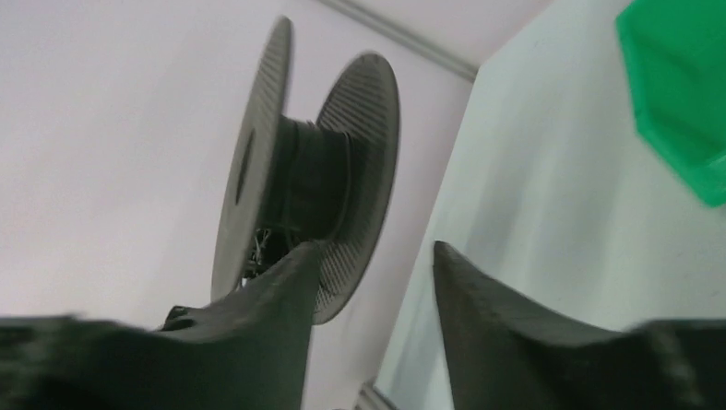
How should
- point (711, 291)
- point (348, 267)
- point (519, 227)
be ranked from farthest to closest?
point (519, 227) > point (711, 291) > point (348, 267)

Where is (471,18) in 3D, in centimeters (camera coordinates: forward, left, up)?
(78.3, -21.8, 37.2)

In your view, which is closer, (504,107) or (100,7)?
(504,107)

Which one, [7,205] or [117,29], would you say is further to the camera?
[117,29]

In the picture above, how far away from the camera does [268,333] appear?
8.1 cm

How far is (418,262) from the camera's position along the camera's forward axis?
29.98 inches

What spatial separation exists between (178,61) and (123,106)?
0.436ft

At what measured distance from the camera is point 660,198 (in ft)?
1.02

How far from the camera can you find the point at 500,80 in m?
0.73

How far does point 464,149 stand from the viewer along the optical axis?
762 mm

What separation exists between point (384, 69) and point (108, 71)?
707 millimetres

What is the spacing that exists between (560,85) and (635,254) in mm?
299

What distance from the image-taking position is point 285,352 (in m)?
0.10

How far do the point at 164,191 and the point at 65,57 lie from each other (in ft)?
0.95

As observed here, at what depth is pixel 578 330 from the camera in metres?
0.07

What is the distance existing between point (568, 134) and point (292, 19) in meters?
0.64

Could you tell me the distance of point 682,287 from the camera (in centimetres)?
26.7

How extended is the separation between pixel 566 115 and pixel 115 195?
0.73 metres

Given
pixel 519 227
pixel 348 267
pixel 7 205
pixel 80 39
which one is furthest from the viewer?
pixel 80 39

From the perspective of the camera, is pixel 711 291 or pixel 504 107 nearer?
pixel 711 291

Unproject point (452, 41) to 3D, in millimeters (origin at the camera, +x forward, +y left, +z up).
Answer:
(861, -197, 359)

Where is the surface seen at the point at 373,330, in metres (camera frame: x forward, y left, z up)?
(0.794, -0.021, -0.252)

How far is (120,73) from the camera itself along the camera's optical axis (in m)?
0.74
